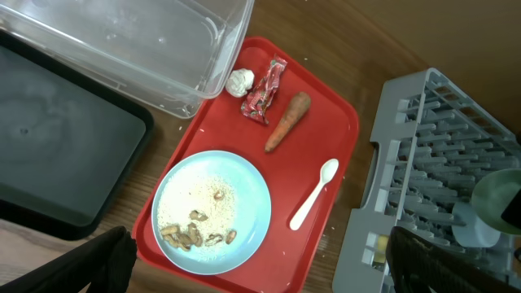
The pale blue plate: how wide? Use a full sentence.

Side to side, the width of the pale blue plate is about 18.3 centimetres.

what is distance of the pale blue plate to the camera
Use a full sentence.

The pale blue plate sits 41.8 centimetres from the camera.

